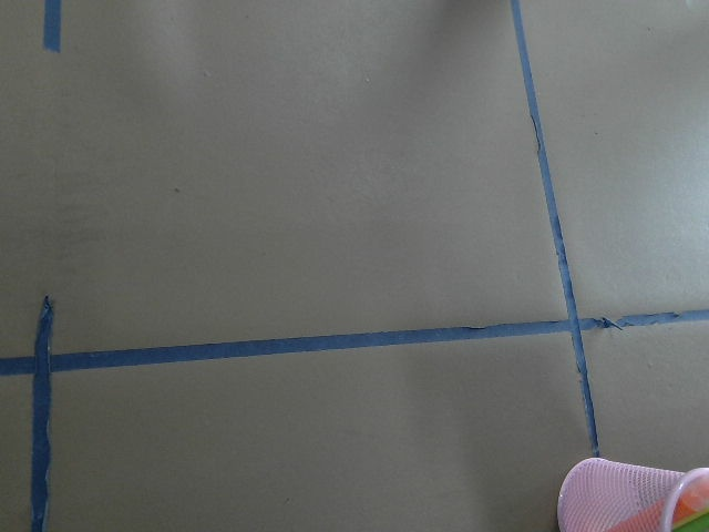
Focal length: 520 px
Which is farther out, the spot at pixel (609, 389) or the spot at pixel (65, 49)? The spot at pixel (609, 389)
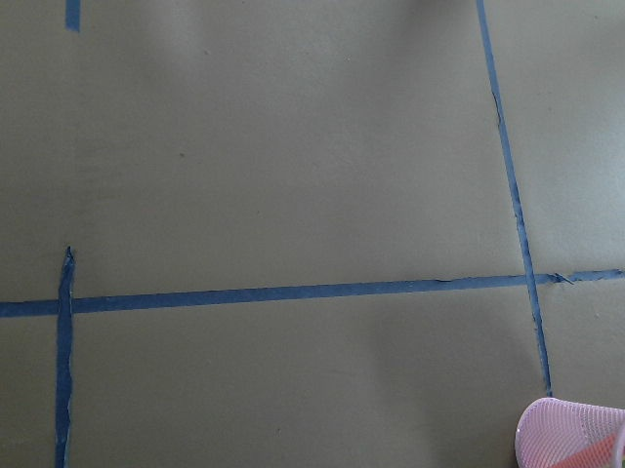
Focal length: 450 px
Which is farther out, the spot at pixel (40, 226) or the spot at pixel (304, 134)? The spot at pixel (304, 134)
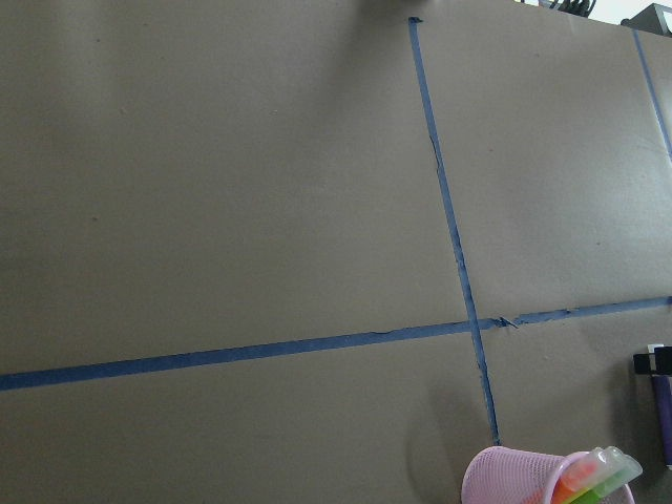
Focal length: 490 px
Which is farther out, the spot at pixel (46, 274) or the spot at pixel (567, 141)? The spot at pixel (567, 141)
